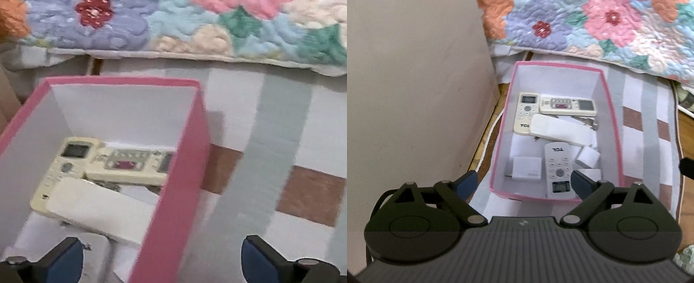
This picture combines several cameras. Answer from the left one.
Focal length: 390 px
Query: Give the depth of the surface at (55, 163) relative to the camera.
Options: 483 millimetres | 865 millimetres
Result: 483 millimetres
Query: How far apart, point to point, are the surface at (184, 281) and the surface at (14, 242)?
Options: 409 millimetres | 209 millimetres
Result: 209 millimetres
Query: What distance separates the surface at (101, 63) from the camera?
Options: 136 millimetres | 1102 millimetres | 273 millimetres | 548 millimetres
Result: 548 millimetres
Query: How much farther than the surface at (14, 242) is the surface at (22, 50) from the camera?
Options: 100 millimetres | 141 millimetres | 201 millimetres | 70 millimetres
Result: 70 millimetres
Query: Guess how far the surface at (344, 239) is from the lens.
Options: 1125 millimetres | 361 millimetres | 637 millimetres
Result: 361 millimetres
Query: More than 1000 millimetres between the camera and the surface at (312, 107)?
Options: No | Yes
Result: No
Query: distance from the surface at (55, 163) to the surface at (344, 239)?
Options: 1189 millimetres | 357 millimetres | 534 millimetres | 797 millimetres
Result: 357 millimetres
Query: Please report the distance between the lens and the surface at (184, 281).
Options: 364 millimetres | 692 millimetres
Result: 364 millimetres
